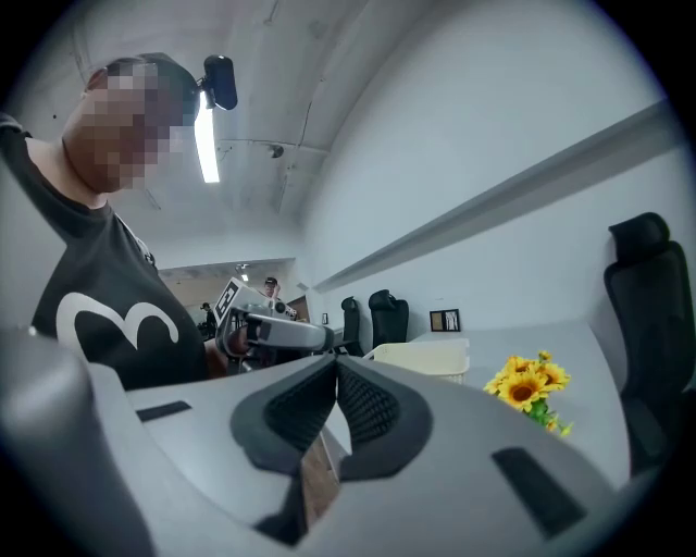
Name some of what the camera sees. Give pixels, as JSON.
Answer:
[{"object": "flowers", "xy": [529, 383]}]

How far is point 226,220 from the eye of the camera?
97.87 inches

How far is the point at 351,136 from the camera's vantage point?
140.2 centimetres

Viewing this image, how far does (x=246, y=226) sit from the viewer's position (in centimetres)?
264.4

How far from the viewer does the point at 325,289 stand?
2.730 m

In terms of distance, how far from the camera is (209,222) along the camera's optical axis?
2.330m

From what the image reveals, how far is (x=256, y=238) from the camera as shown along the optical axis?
270.0 cm

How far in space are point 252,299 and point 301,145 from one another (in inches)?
87.56

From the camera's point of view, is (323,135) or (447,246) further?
(323,135)

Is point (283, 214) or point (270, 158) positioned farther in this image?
point (283, 214)

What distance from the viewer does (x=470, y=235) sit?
2.667 feet

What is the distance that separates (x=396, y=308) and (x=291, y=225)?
8.701ft

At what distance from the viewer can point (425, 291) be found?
1.135 m

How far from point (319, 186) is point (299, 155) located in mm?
520

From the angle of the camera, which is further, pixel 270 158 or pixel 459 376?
pixel 270 158

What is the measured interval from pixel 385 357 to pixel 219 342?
25.01 inches

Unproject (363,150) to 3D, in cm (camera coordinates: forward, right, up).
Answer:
(129.8, 19.7, 117.3)

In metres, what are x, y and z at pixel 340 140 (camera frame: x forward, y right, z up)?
(1.578, -0.018, 1.574)
